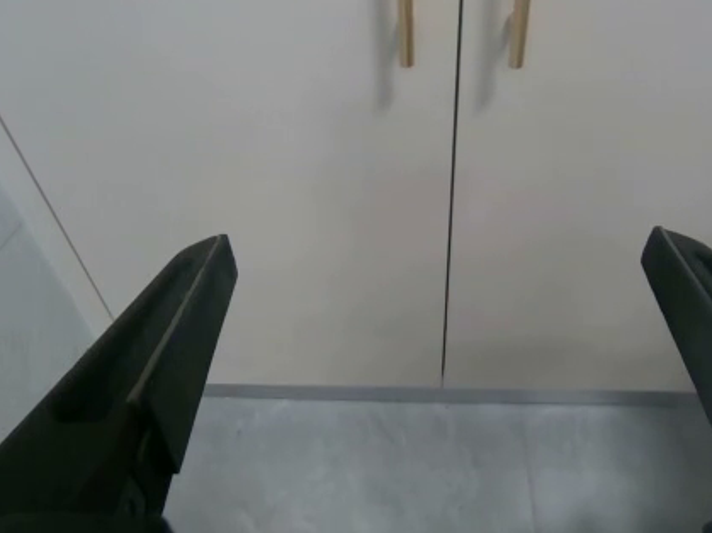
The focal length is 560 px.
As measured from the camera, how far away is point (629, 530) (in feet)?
2.182

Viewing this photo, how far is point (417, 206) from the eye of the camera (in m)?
0.514

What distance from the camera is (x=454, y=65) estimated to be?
0.421 m

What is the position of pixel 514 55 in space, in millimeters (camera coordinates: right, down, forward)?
(111, -149, 388)

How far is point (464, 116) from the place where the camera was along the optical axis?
448 millimetres

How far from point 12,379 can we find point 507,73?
1.752ft

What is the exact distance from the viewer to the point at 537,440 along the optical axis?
0.758 meters

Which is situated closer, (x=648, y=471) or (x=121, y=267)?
(x=121, y=267)

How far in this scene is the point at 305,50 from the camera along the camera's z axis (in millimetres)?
422

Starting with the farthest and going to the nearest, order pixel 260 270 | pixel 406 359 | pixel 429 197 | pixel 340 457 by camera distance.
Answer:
pixel 340 457
pixel 406 359
pixel 260 270
pixel 429 197

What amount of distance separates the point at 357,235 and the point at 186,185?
16.0 centimetres

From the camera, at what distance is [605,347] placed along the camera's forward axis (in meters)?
0.634

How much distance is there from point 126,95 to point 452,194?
0.280 meters

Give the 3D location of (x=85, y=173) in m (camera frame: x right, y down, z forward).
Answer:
(-0.237, -0.082, 0.516)

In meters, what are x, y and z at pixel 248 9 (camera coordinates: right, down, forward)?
(-0.075, -0.182, 0.406)

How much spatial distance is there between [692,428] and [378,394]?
1.467 feet

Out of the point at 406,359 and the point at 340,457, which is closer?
the point at 406,359

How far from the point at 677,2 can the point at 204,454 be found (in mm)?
736

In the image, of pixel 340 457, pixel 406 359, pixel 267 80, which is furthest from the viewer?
pixel 340 457

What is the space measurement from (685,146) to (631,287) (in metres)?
0.168

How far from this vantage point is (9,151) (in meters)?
0.507

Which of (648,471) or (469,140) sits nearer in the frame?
(469,140)

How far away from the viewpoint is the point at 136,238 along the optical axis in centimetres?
56.5
